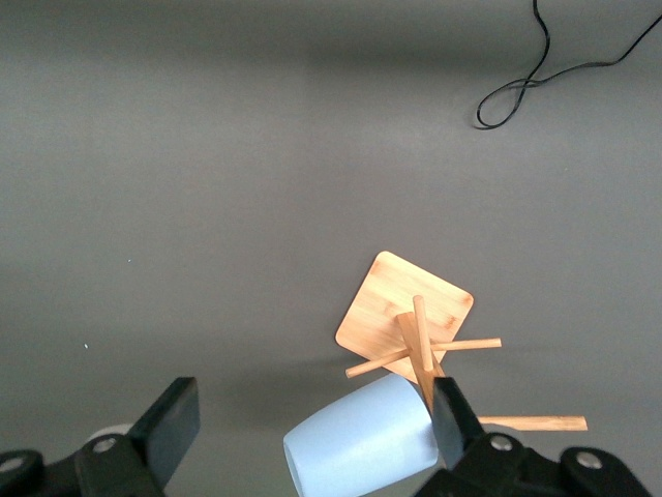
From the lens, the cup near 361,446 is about 29 centimetres away.
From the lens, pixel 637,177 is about 58 centimetres away.
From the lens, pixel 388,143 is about 59 centimetres away.
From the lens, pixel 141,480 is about 9 centimetres away.
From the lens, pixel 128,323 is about 64 centimetres away.
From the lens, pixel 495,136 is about 58 centimetres away.
